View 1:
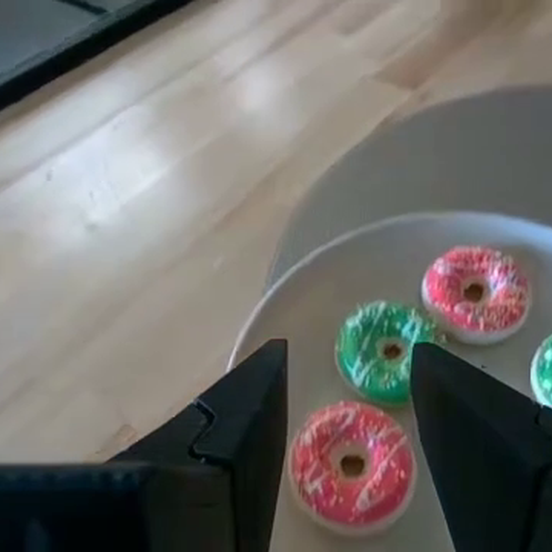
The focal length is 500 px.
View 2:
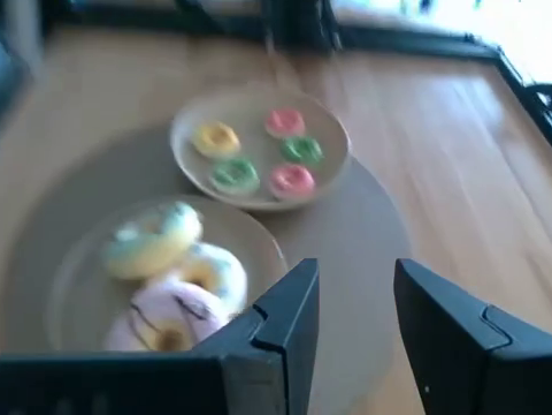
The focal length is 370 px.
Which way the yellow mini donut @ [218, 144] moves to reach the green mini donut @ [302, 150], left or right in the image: right.
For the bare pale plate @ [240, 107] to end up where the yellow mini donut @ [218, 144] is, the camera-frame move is 1.5 cm to the left, 5.3 cm down and 4.6 cm back.
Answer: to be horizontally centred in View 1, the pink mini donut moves left.
